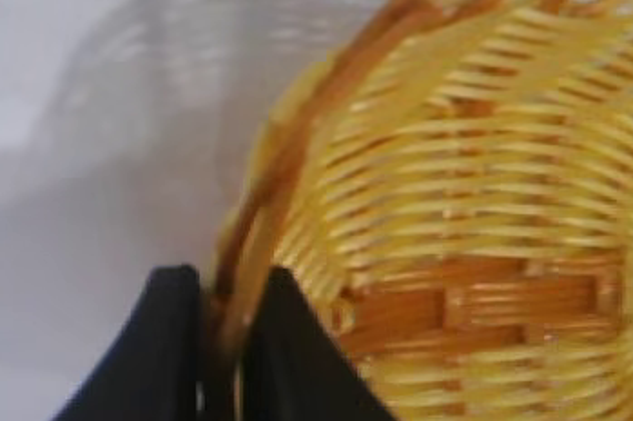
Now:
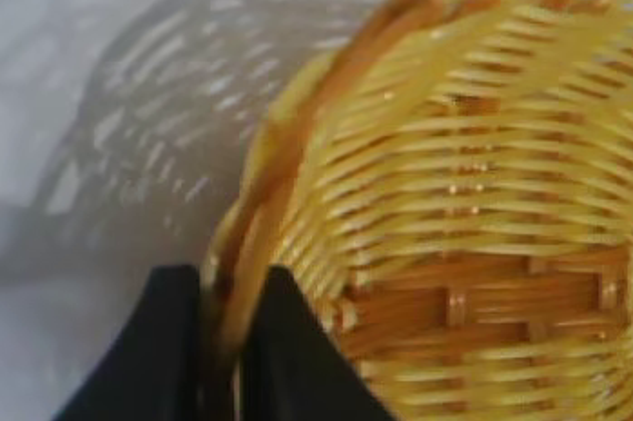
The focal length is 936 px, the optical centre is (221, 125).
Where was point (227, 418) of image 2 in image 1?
on the gripper
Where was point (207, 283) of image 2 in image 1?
on the gripper
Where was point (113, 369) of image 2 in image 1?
on the gripper
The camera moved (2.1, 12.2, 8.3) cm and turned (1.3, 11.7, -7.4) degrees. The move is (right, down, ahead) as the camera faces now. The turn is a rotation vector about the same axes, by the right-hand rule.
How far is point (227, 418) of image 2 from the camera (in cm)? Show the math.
Same point in image 1: it moves with the camera, so can't triangulate
Depth by eye ~ 10.4 cm
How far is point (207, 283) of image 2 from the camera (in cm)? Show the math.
Same point in image 1: it moves with the camera, so can't triangulate
Depth by eye ~ 11.4 cm
